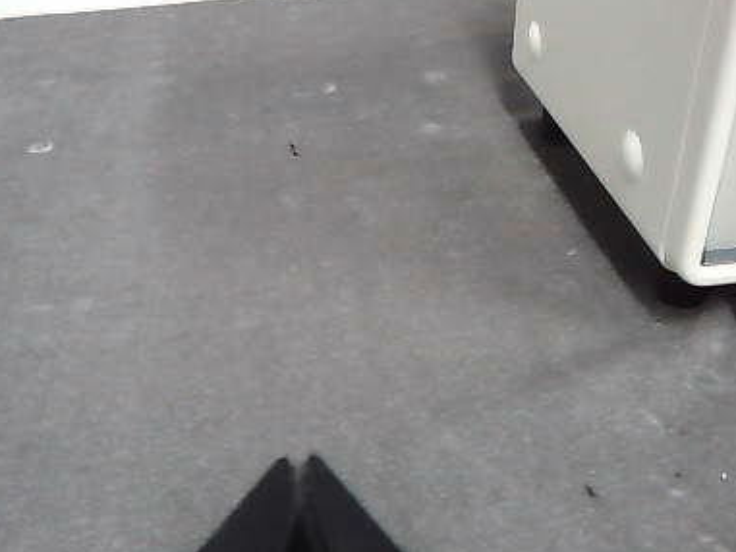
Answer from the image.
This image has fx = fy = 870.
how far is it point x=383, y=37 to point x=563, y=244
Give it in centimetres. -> 28.8
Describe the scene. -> A mostly bare, mottled grey surface fills the view, with a few small dark bits and pale marks on it. Part of a white, box-like object on dark feet stands at the upper right. The dark tips of a gripper show at the bottom edge.
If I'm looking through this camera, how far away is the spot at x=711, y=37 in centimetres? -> 27.5
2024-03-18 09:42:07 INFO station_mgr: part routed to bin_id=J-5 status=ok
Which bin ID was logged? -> J-5
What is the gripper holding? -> The gripper isn't holding anything; its dark tips are over bare surface.
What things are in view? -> A grey surface with small dark specks and pale marks, part of a white box-like object with dark feet, and dark gripper tips.
